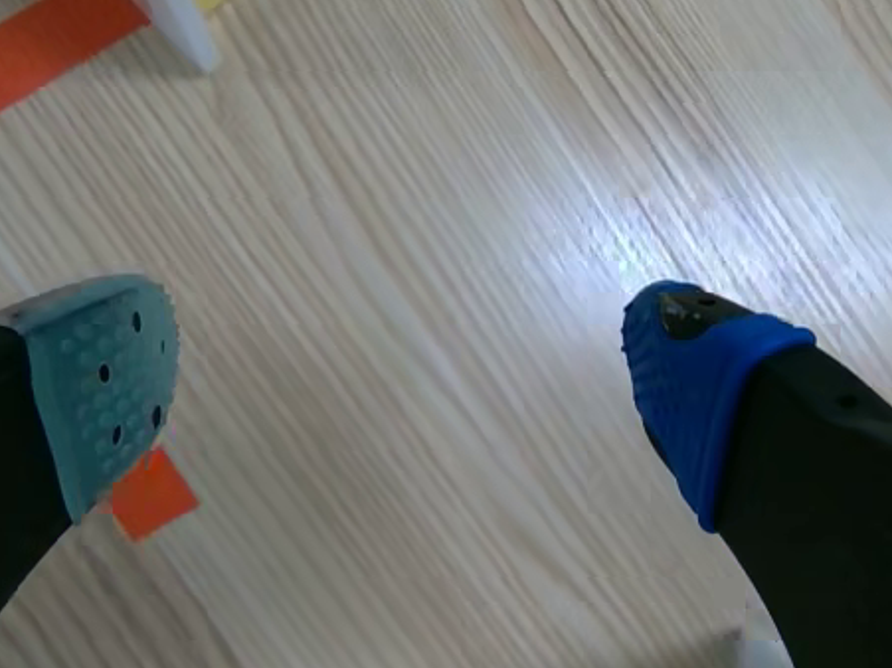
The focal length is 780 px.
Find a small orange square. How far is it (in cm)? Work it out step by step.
Position in the image: (151, 499)
Edges: (115, 518), (179, 475)
Apparent size = √((179 − 115)² + (518 − 475)²) = 77 px
Actual size ≈ 2.0 cm
Depth = focal length × actual size / apparent size = 780 × 2.0 / 77 = 20.3 cm
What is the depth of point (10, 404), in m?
0.097
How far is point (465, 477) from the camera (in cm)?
21.7
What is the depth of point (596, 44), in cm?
22.5
